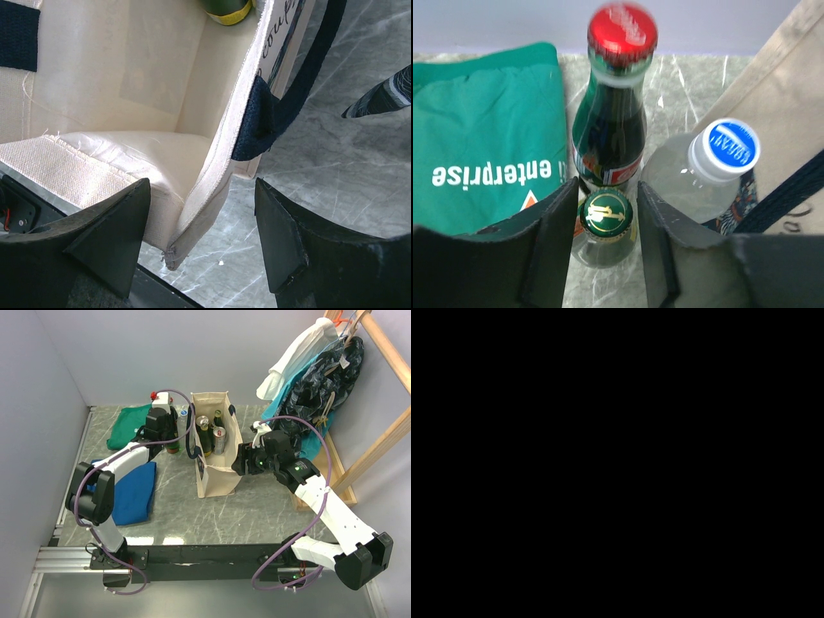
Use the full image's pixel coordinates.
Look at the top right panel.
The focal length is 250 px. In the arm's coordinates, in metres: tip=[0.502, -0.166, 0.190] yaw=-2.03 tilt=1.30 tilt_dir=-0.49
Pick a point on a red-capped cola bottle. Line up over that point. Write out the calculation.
Red-capped cola bottle: pixel (611, 128)
Going straight down, the gripper lands at: (599, 220)
Offset right in the picture ~ 0.000 m
Offset up in the picture ~ 0.027 m
Picture right, in the arm's axes = (cos(yaw), sin(yaw)) = (cos(-2.03), sin(-2.03)) = (-0.443, -0.896)
Picture up, in the arm's axes = (-sin(yaw), cos(yaw)) = (0.896, -0.443)
Move = offset right * picture right + offset up * picture up = 0.000 * (-0.443, -0.896) + 0.027 * (0.896, -0.443) = (0.024, -0.012) m
New position = tip + move = (0.502, -0.166) + (0.024, -0.012) = (0.526, -0.178) m
Length of the move = sqrt(0.024**2 + (-0.012)**2) = 0.027 m
Lined up before the move (within 0.02 m)? 0.027 >= 0.02, so no
